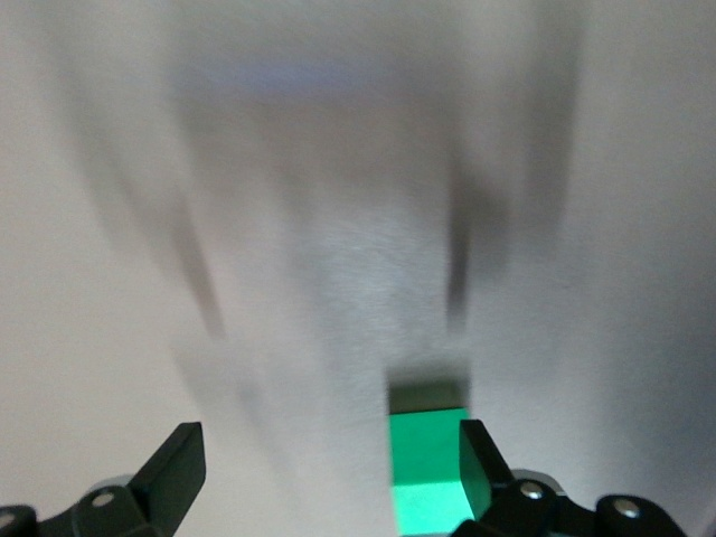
What's the distance to the spot at (x=659, y=375) from the camera position (inches)? Answer in JSON.
=> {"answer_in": 7}
What's the distance to the spot at (x=222, y=107) from the camera position (inches)? Answer in JSON.
=> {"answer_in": 5}
What's the distance to the spot at (x=570, y=371) from the camera position (inches)? Answer in JSON.
=> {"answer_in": 7}
